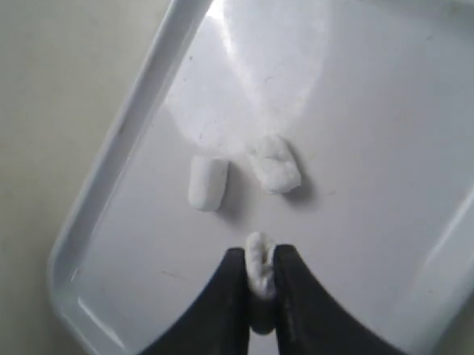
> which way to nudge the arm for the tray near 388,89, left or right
right
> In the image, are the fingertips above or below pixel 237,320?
above
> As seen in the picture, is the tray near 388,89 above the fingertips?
yes
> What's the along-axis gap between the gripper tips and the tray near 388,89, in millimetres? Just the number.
76
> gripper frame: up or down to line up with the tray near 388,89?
up
